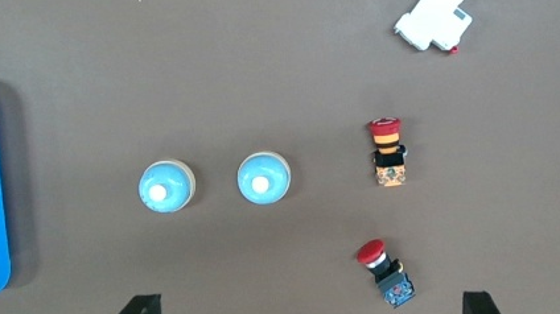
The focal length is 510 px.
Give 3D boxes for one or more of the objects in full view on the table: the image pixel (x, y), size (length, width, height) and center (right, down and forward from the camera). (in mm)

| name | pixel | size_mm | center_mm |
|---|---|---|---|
| light blue round cup | [167, 186] | [57, 56, 49] | [-129, 33, 633] |
| light blue round cup | [263, 177] | [57, 57, 42] | [-17, 22, 618] |
| small toy figure | [396, 289] | [84, 36, 29] | [131, 140, 626] |

